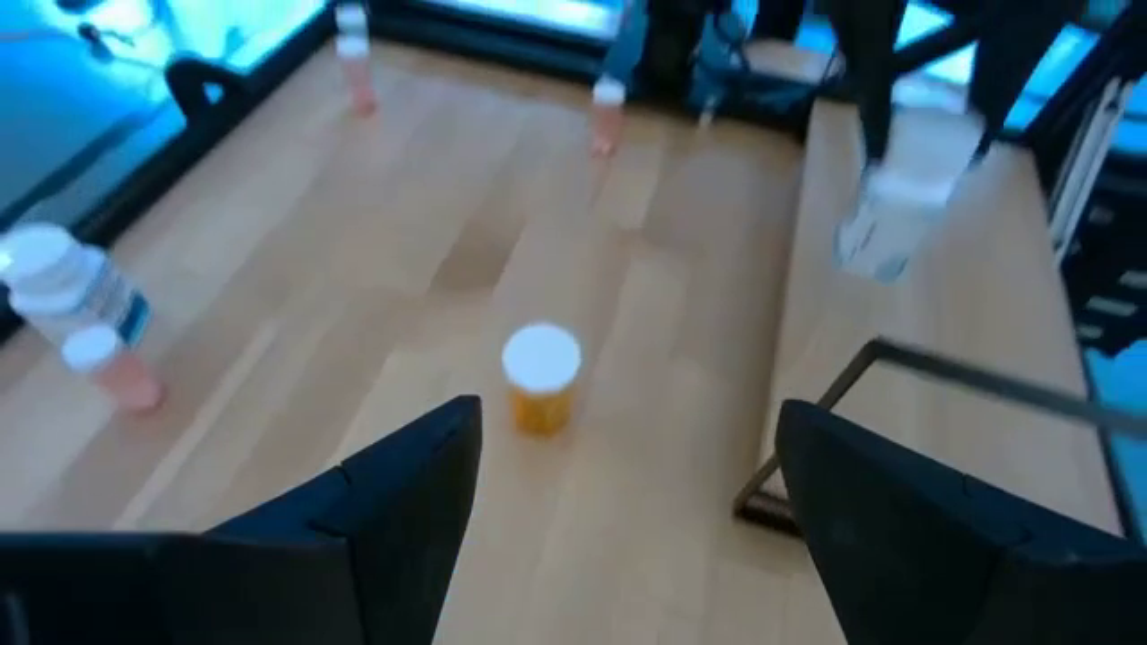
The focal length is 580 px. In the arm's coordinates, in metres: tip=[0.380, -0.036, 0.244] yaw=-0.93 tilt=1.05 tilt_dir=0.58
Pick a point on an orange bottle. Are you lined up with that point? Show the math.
Orange bottle: at (540, 375)
Spot straight below the gripper: below the picture
Gap right in the picture ≈ -0.015 m
Gap up in the picture ≈ 0.132 m
Picture right, in the arm's axes = (cos(yaw), sin(yaw)) = (cos(-0.93), sin(-0.93)) = (0.598, -0.802)
Picture up, in the arm's axes = (-sin(yaw), cos(yaw)) = (0.802, 0.598)
Move = gap right × picture right + gap up × picture up = -0.015 × (0.598, -0.802) + 0.132 × (0.802, 0.598) = (0.097, 0.091) m
Goal = tip + move = (0.380, -0.036) + (0.097, 0.091) = (0.477, 0.055) m
Distance to move = √(0.097² + 0.091²) = 0.133 m
Lined up (within 0.02 m)? 0.133 ≥ 0.02, so no
